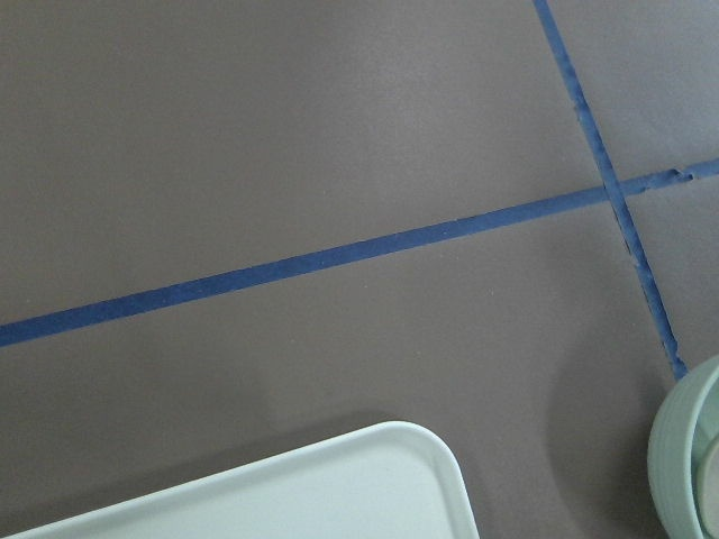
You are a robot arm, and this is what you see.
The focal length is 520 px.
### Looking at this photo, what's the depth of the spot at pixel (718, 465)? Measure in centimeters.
27.0 cm.

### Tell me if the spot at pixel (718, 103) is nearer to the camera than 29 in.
Yes.

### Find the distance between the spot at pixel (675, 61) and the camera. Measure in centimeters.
34.4 cm.

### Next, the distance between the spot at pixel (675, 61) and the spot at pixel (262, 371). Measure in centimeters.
33.1 cm.

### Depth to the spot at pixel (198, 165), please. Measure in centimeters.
26.9 cm.

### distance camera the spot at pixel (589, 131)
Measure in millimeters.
319 mm.

